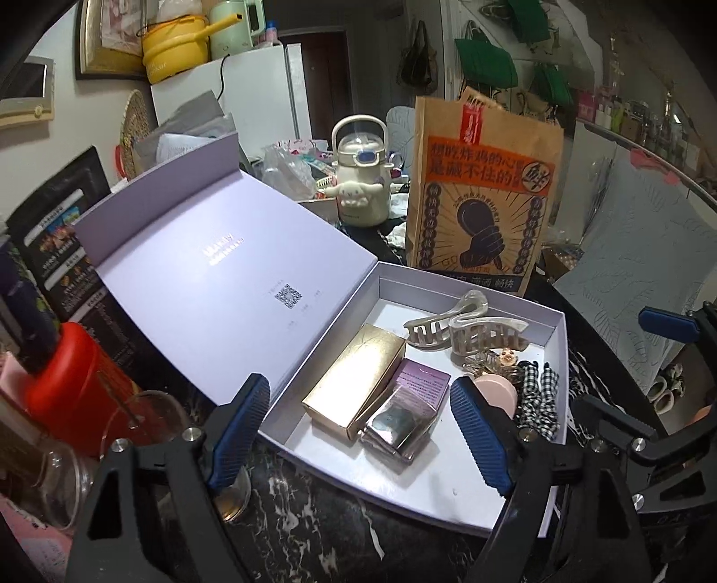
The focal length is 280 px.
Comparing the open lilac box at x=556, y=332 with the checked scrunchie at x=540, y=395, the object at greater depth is the open lilac box.
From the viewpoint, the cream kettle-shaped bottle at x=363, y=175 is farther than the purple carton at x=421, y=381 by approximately 16 cm.
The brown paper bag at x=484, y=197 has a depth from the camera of 24 cm.
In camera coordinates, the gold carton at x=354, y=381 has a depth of 22 cm.
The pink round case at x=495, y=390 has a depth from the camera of 19 cm.
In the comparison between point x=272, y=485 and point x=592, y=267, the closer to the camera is point x=272, y=485.
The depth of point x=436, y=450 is 20 cm.
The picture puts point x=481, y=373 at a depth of 22 cm.
